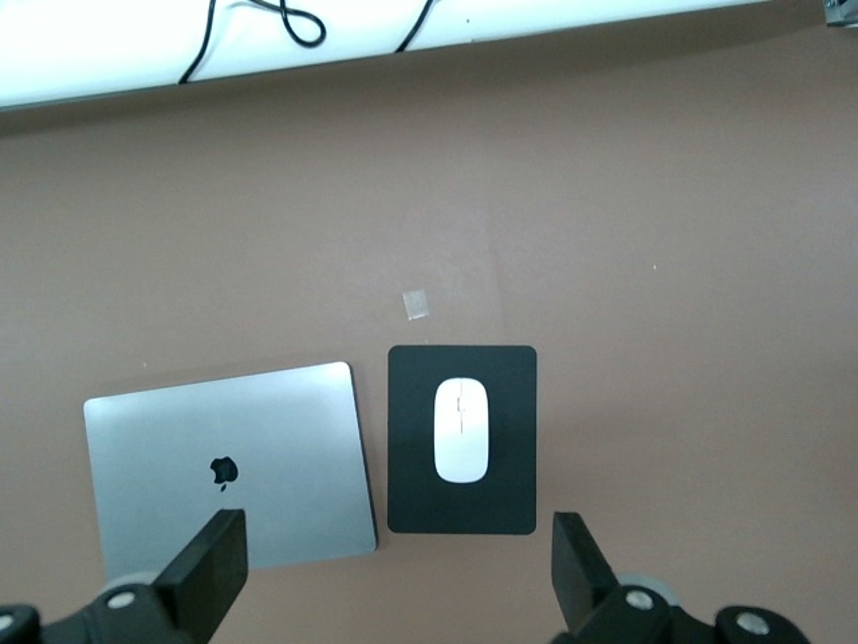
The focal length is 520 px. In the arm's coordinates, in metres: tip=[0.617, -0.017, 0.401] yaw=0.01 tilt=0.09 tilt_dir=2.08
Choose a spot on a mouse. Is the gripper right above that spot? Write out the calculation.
Mouse: pixel (460, 396)
Going straight down, the gripper lands at: (441, 381)
Offset right in the image ~ 0.021 m
Offset up in the image ~ -0.016 m
Image right, in the arm's axes = (cos(yaw), sin(yaw)) = (cos(0.01), sin(0.01)) = (1.000, 0.010)
Image up, in the arm's axes = (-sin(yaw), cos(yaw)) = (-0.010, 1.000)
Move = offset right * image right + offset up * image up = 0.021 * (1.000, 0.010) + (-0.016) * (-0.010, 1.000) = (0.021, -0.016) m
Goal = tip + move = (0.617, -0.017) + (0.021, -0.016) = (0.638, -0.033) m
Distance to move = sqrt(0.021**2 + (-0.016)**2) = 0.026 m
Lined up (within 0.02 m)? 0.026 >= 0.02, so no
